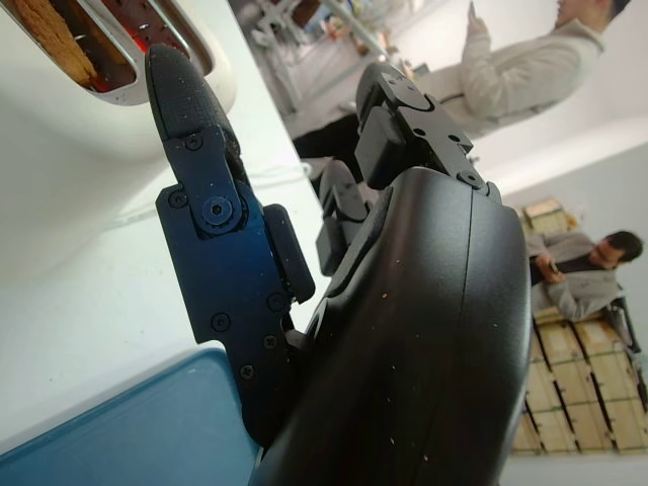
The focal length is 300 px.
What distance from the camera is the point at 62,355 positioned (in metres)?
0.202

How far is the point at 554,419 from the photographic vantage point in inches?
110.86

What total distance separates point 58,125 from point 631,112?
13.077 ft

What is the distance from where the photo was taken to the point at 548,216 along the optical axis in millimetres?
2958

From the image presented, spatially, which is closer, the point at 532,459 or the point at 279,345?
the point at 279,345

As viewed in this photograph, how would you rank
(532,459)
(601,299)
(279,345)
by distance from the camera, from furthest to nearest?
(532,459) > (601,299) > (279,345)

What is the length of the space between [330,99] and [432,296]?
7.319 feet

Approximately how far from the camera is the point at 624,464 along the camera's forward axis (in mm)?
2579

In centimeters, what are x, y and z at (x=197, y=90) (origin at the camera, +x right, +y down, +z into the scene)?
(-2.9, -3.6, 7.5)

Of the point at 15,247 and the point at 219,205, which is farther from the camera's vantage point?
the point at 15,247

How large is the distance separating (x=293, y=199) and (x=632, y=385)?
3.592 metres

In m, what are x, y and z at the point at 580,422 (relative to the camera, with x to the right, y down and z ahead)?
(2.439, 1.686, 2.690)

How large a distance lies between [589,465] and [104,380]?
426.3 cm

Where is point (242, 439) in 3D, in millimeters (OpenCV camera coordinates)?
(-65, 185, 278)

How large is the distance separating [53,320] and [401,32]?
10.927ft

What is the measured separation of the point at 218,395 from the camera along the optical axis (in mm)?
275

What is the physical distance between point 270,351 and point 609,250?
3.008 m

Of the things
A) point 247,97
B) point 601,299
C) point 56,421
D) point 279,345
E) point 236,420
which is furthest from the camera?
point 601,299

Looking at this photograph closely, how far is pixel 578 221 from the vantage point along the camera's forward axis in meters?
2.839

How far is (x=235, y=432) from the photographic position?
0.275m

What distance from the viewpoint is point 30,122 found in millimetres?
91

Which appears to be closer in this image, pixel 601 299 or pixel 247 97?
pixel 247 97

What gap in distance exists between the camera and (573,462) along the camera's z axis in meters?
2.820
